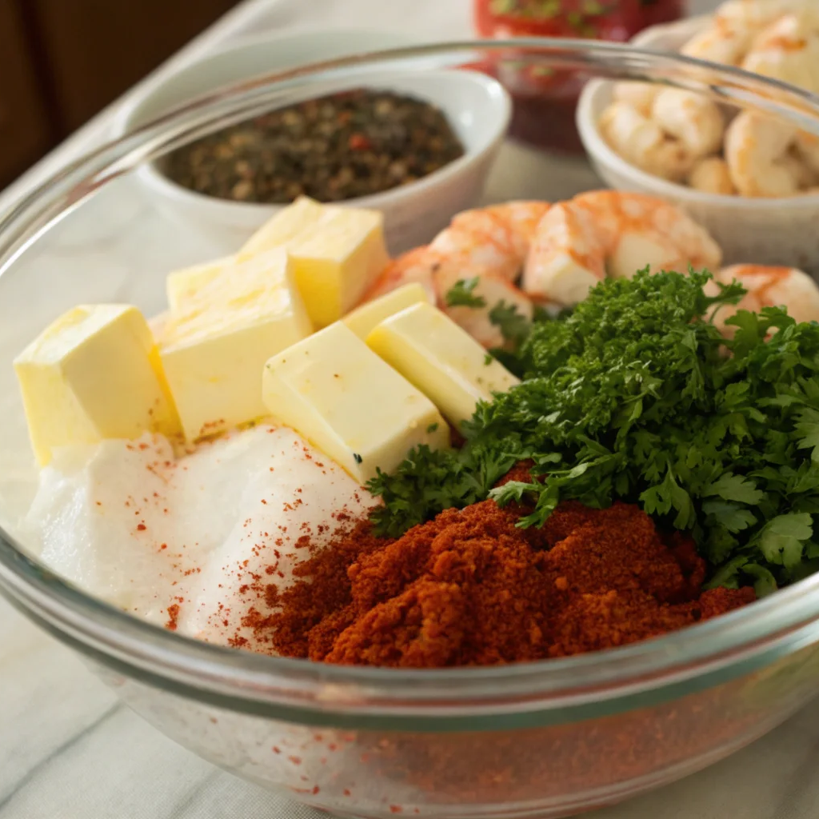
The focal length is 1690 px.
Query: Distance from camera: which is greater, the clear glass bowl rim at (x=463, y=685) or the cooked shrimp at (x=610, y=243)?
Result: cooked shrimp
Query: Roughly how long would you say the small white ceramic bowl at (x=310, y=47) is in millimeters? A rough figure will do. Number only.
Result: 131
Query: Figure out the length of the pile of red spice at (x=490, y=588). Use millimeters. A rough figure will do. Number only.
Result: 112
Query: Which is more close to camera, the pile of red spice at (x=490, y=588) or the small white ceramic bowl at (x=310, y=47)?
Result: pile of red spice
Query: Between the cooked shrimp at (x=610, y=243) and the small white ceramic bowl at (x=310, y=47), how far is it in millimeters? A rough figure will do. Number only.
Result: 192
